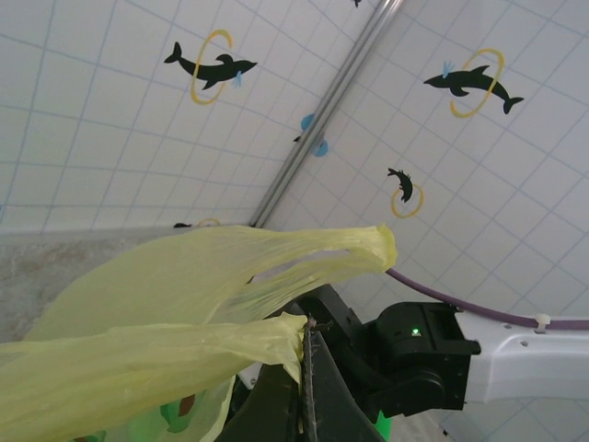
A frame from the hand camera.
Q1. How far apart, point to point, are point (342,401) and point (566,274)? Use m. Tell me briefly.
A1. The 3D distance between point (342,401) and point (566,274) comes to 0.759 meters.

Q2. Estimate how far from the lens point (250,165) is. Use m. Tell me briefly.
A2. Along the camera's viewing axis, point (250,165) is 0.850 meters out.

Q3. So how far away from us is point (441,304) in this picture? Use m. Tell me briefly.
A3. From the viewpoint of this photo, point (441,304) is 0.326 meters away.

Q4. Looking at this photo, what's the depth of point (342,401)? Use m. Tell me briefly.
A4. Point (342,401) is at a depth of 0.059 meters.

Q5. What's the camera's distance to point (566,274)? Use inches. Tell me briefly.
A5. The distance between the lens and point (566,274) is 25.3 inches.

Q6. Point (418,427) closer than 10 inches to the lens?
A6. no

